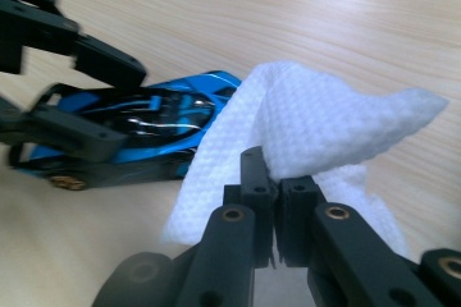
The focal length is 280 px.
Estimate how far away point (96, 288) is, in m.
0.136
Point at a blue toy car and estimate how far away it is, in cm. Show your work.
Location: (164, 113)
Endpoints: (122, 91), (129, 182)
Apparent span = sqrt((129 - 122)^2 + (182 - 91)^2) = 91 px
True span: about 5.5 cm
Depth = focal length * true span / apparent span = 280 * 5.5 / 91 = 16.9 cm
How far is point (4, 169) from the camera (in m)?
0.193
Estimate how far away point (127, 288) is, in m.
0.049
